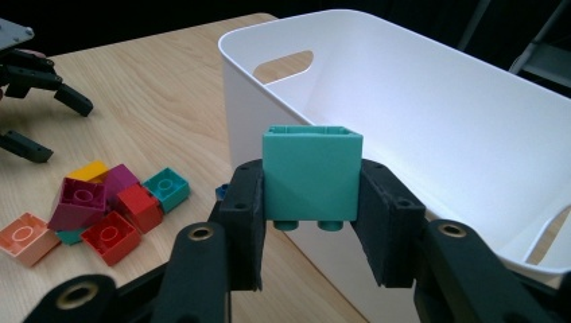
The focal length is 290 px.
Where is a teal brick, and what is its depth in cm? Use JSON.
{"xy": [310, 176], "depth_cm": 9.3}
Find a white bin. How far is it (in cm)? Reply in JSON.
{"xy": [431, 121], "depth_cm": 29.8}
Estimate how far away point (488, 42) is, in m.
1.806
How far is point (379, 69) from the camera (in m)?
0.318
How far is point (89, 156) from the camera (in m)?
0.326
